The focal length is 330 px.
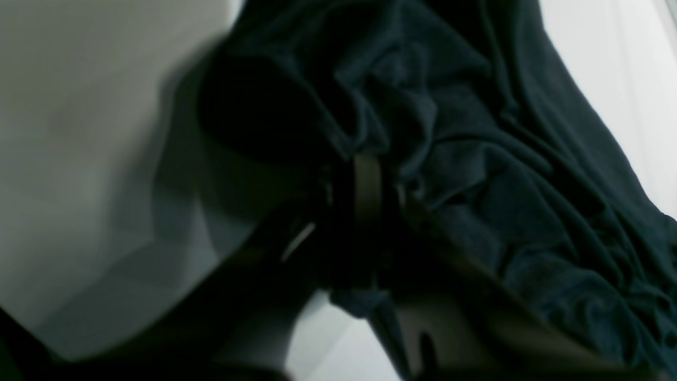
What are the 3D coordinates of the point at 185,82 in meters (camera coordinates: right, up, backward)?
(-0.070, 0.049, -0.152)

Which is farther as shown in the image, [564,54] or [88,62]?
[564,54]

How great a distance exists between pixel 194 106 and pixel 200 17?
4.4 centimetres

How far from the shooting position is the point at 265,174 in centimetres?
15.9

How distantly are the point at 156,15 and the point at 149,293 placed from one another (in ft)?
0.403

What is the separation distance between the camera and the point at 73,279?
0.419ft

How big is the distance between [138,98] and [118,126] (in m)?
0.015

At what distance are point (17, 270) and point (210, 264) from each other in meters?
0.066

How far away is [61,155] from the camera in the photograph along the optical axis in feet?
0.425

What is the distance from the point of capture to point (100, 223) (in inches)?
5.23

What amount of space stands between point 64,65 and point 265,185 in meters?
0.092

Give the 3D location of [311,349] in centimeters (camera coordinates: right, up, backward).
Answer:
(-1.3, -8.1, -16.5)

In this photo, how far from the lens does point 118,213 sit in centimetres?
13.6

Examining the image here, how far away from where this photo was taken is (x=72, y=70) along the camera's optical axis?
0.134 meters

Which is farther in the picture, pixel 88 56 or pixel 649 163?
pixel 649 163

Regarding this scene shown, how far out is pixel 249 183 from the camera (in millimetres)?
158

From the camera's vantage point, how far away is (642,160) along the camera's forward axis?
337mm

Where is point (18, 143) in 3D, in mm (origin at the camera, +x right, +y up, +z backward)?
(-119, 18, -125)

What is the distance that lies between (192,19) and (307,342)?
167 mm

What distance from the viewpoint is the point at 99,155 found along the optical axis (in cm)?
13.5

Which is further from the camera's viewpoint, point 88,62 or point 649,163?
point 649,163
